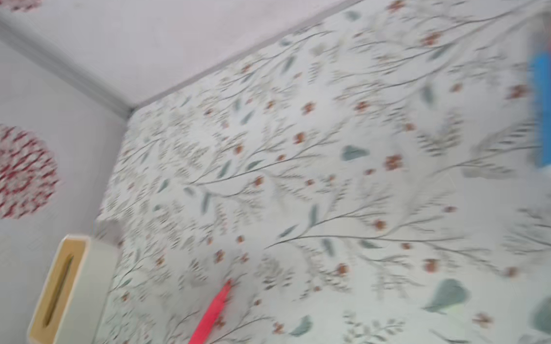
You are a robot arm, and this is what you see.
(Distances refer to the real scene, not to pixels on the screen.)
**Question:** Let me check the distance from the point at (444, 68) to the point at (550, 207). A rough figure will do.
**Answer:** About 156 millimetres.

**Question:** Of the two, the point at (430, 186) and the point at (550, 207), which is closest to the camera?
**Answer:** The point at (550, 207).

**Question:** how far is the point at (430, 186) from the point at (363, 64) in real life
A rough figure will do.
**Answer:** About 173 millimetres.

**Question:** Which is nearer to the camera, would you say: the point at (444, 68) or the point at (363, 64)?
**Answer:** The point at (444, 68).

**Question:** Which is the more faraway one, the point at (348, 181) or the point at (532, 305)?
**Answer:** The point at (348, 181).

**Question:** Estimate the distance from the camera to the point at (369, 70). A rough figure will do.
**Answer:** About 398 millimetres.

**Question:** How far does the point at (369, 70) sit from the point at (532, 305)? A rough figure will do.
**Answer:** About 269 millimetres.

